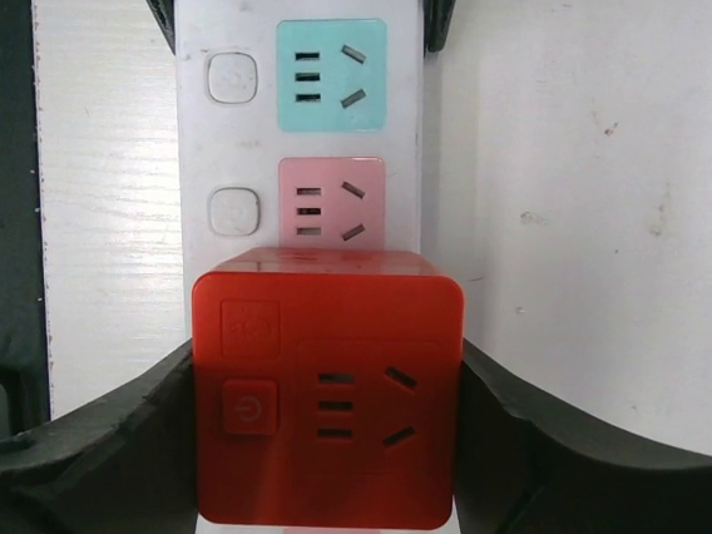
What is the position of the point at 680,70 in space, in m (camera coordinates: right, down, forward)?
(0.117, -0.071, 0.201)

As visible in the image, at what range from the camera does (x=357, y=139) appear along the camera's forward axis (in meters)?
0.171

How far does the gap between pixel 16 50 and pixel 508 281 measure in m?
0.203

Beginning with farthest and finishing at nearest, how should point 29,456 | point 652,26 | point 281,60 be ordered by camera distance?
point 652,26 > point 281,60 > point 29,456

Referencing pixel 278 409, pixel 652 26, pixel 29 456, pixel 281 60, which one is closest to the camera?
pixel 29 456

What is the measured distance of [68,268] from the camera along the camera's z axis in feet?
0.670

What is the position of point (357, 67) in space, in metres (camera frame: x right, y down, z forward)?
(0.000, -0.062, 0.168)

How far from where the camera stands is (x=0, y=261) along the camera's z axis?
20.4 cm

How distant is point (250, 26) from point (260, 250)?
6.9 centimetres

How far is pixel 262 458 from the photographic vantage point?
116mm

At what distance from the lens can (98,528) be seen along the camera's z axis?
0.071 meters

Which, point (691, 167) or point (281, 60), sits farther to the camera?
point (691, 167)

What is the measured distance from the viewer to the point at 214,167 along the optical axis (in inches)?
6.71

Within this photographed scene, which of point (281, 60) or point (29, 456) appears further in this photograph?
point (281, 60)

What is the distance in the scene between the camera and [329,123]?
17.0cm

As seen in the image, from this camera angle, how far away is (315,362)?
0.369 feet

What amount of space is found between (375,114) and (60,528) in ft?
0.460

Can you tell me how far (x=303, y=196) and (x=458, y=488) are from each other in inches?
3.79

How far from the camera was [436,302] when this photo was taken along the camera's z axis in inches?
4.42

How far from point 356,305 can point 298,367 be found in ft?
0.059

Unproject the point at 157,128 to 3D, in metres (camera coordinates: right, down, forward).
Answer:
(-0.074, -0.051, 0.199)

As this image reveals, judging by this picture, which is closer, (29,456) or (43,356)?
(29,456)

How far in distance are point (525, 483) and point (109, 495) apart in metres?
0.062
